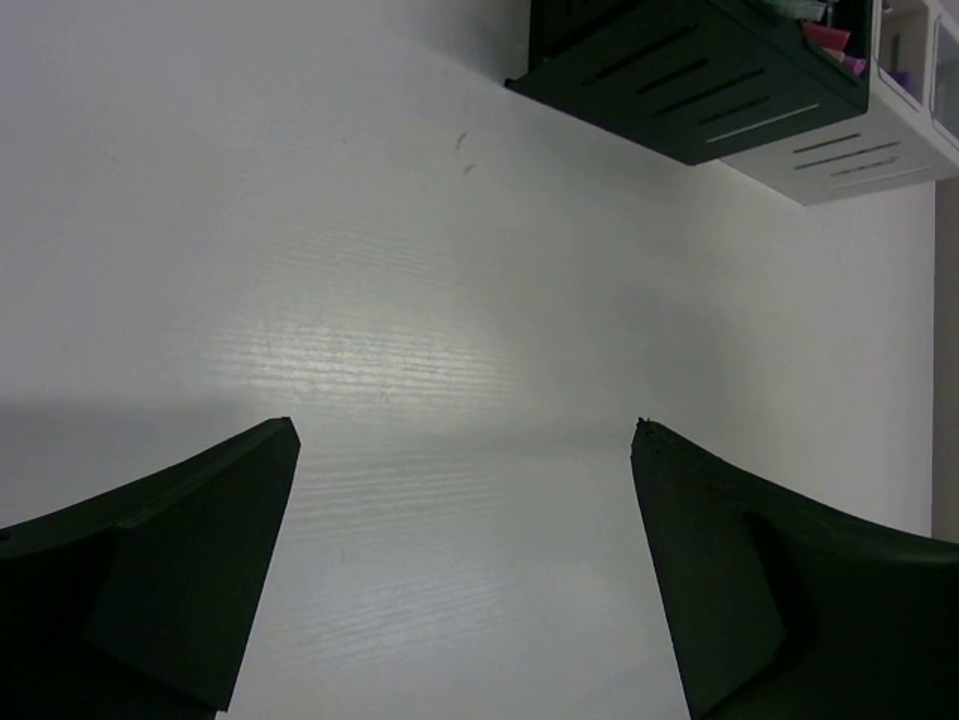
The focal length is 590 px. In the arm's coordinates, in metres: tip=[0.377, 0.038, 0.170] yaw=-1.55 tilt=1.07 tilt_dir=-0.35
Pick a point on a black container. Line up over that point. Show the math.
Black container: pixel (700, 81)
Spot straight below the gripper: (284, 424)
Offset right in the image ≈ 0.206 m
Offset up in the image ≈ 0.196 m
Image right, in the arm's axes = (cos(yaw), sin(yaw)) = (cos(-1.55), sin(-1.55)) = (0.021, -1.000)
Image up, in the arm's axes = (-sin(yaw), cos(yaw)) = (1.000, 0.021)
Move = offset right * image right + offset up * image up = 0.206 * (0.021, -1.000) + 0.196 * (1.000, 0.021) = (0.200, -0.202) m
Goal = tip + move = (0.377, 0.038) + (0.200, -0.202) = (0.577, -0.164) m
Distance to move = sqrt(0.200^2 + (-0.202)^2) = 0.284 m
Lined up before moving (within 0.02 m)? 0.284 >= 0.02, so no
